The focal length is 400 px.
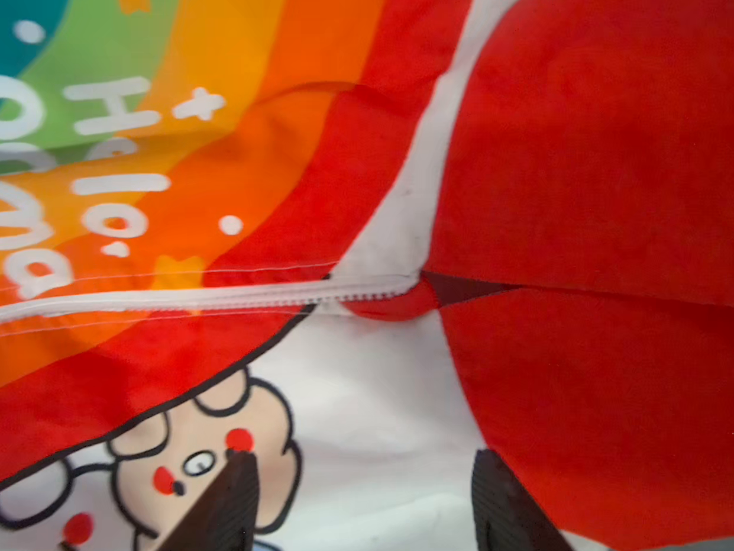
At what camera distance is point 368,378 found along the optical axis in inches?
5.83

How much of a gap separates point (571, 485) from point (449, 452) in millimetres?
40

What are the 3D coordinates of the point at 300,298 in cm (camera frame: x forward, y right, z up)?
(15.2, -2.5, -0.8)

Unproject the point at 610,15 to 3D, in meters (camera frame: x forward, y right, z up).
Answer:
(0.127, 0.080, 0.080)

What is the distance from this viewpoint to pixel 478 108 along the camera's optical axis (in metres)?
0.137

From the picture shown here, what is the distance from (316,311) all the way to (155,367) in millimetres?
72

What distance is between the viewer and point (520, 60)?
0.132 m

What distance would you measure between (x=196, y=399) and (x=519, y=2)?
18.4 cm

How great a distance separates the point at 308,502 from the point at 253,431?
0.032 m

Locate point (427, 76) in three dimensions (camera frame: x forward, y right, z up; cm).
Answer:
(14.0, 2.2, 6.8)

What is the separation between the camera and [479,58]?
5.35 inches

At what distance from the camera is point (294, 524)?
0.153m

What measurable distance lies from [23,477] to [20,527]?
0.054ft

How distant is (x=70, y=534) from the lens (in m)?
0.161

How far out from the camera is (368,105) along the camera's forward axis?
0.472ft

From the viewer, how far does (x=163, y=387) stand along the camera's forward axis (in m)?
0.166

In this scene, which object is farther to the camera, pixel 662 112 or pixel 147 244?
pixel 147 244

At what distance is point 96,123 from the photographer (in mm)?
149

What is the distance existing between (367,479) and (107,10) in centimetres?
18.8
